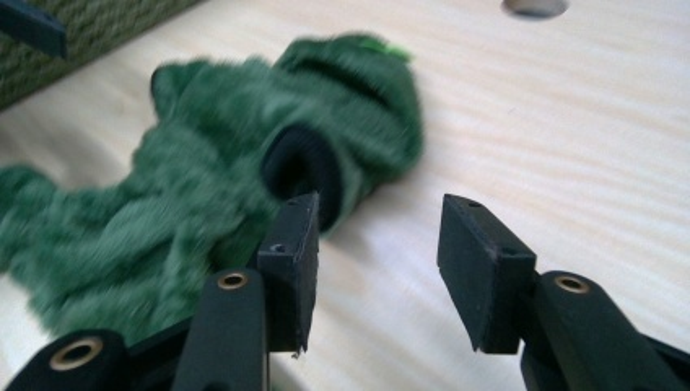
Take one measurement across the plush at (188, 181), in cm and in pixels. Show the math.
True size: about 23.4 cm
Opposite edges: (21, 283), (403, 53)
Apparent size = sqrt((403 - 21)^2 + (283 - 53)^2) = 446 px
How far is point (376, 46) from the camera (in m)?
0.214
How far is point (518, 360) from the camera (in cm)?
14.3
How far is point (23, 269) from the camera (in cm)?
17.0
